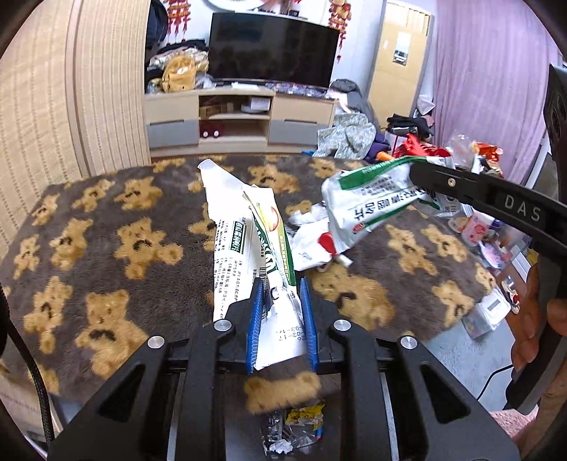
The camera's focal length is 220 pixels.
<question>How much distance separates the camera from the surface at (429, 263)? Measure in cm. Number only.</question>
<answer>35.0</answer>
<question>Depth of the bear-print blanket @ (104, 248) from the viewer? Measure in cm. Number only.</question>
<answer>27.1</answer>
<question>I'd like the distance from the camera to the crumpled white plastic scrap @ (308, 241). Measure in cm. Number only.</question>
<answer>29.5</answer>
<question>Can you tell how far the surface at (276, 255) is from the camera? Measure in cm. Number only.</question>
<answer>13.7</answer>
